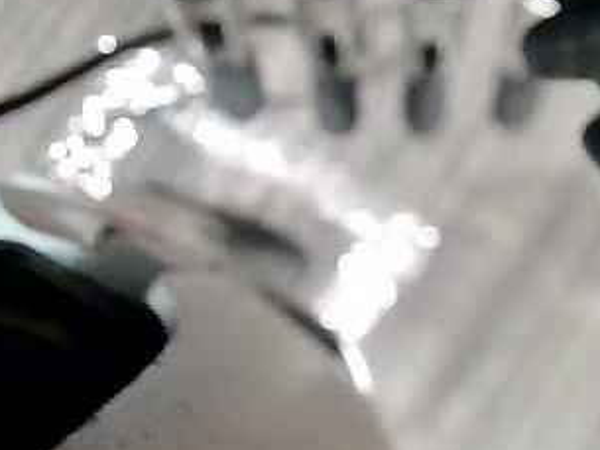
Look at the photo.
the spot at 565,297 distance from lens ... 592 mm
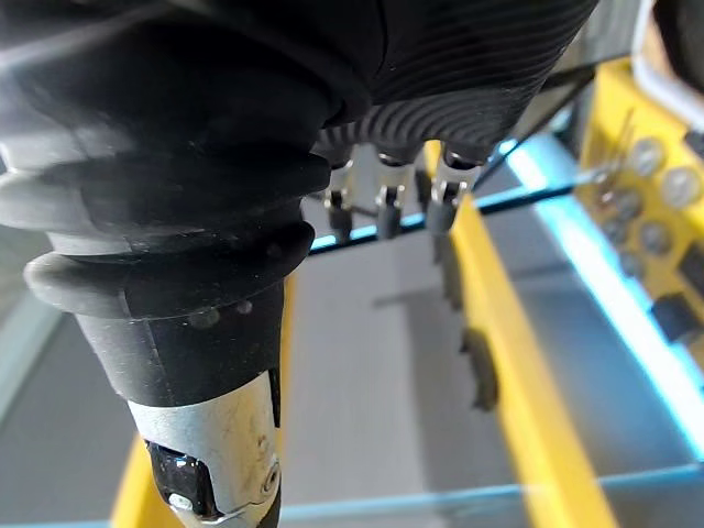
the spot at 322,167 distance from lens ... 72 mm
